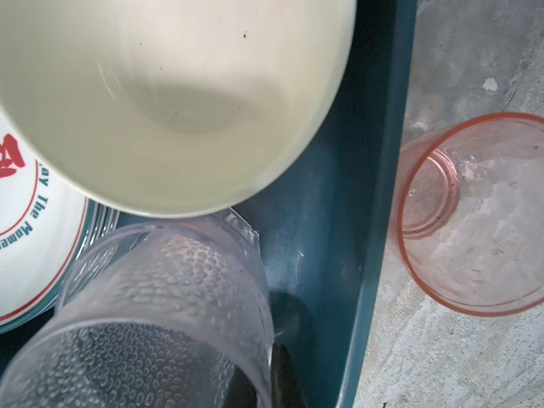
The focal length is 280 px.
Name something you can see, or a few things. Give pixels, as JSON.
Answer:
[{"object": "clear glass", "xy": [145, 343]}]

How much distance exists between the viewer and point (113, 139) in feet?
0.351

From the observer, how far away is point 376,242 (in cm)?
11.7

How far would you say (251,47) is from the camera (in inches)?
4.91

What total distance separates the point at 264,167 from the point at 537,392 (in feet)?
0.846

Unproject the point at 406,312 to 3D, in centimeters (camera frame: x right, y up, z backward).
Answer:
(9.2, -6.9, -19.9)

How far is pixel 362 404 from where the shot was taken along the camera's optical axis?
21.1 centimetres

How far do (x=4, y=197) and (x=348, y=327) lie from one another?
0.669 ft

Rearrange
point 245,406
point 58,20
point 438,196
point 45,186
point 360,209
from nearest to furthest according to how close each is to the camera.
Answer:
point 245,406 < point 58,20 < point 360,209 < point 45,186 < point 438,196

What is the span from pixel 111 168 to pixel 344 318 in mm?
116

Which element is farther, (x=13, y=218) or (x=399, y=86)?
(x=13, y=218)

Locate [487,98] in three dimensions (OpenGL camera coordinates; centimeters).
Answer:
(13.1, 6.0, -17.7)

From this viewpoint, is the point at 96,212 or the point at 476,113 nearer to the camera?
the point at 96,212

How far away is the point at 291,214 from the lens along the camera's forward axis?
0.187 meters

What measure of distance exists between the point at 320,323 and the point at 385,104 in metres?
0.123

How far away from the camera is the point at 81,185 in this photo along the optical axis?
0.090 m

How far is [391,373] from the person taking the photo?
0.207 m

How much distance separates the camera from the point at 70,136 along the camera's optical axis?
0.095 meters
